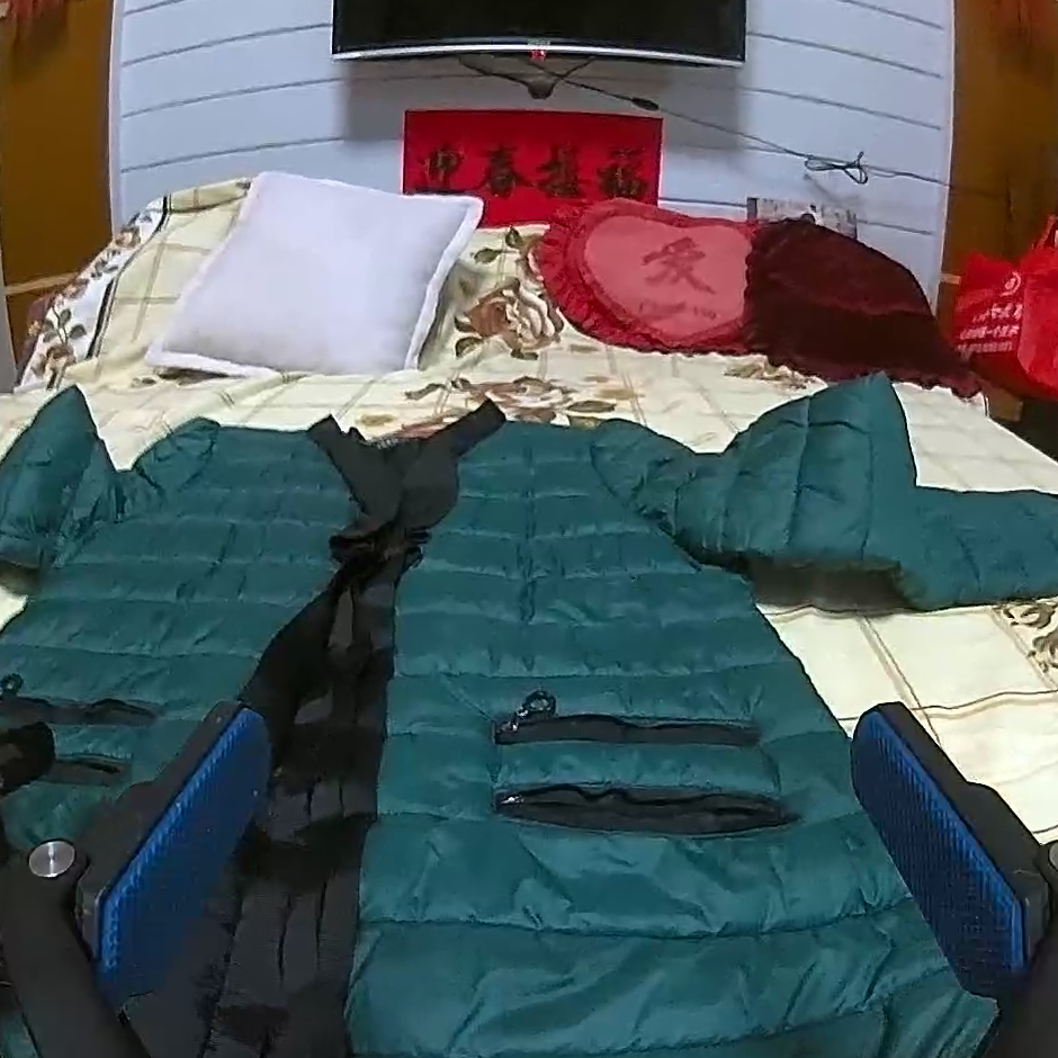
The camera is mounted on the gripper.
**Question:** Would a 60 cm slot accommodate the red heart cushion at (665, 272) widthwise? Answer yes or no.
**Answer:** yes

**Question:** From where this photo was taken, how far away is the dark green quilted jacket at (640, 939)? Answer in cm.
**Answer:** Its depth is about 17.3 cm.

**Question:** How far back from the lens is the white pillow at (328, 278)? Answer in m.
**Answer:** I'd say 0.857 m.

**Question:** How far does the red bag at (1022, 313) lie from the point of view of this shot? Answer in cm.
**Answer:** About 98.8 cm.

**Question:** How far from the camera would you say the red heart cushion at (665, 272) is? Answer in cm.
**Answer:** It's 111.2 cm away.

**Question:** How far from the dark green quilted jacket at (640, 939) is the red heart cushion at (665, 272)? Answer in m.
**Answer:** I get 1.086 m.

